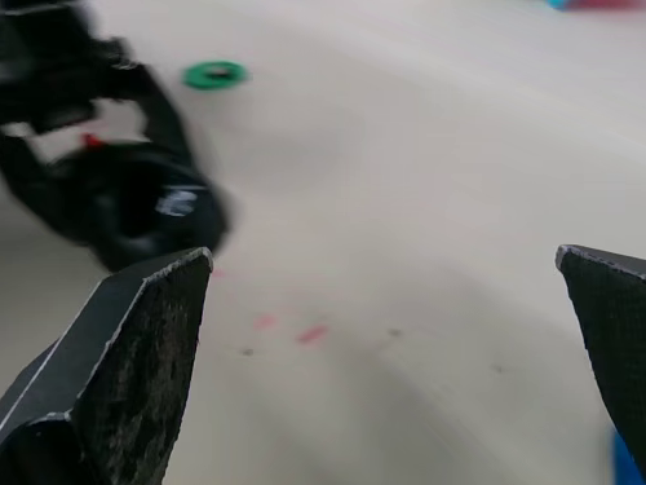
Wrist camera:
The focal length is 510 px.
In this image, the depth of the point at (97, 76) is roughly nine inches.
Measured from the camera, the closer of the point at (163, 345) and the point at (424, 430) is the point at (163, 345).
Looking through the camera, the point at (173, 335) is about three inches away.
